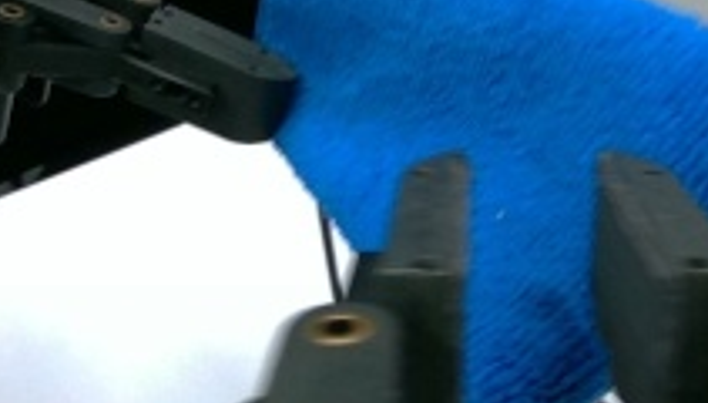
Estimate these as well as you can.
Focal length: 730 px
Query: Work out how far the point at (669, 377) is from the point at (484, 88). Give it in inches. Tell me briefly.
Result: Around 3.8 inches, point to point.
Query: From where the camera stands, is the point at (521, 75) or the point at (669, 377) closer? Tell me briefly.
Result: Pretty sure it's the point at (669, 377).
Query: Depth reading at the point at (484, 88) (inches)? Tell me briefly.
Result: Close to 6.3 inches.
